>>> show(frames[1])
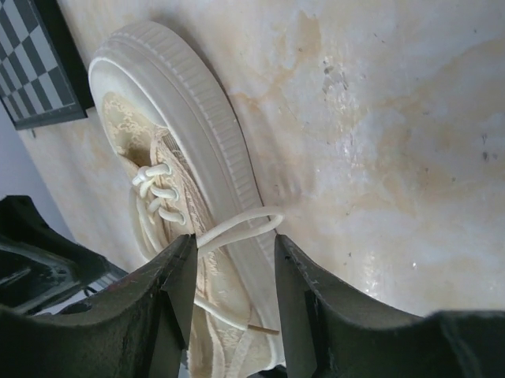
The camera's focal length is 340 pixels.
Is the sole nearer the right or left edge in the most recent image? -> left
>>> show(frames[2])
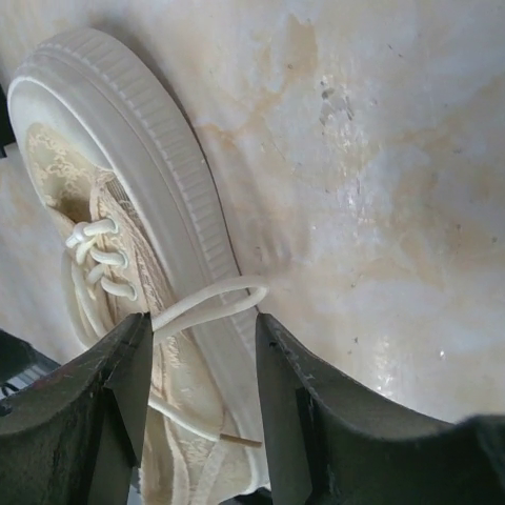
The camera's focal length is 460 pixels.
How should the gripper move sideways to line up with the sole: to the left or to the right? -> left
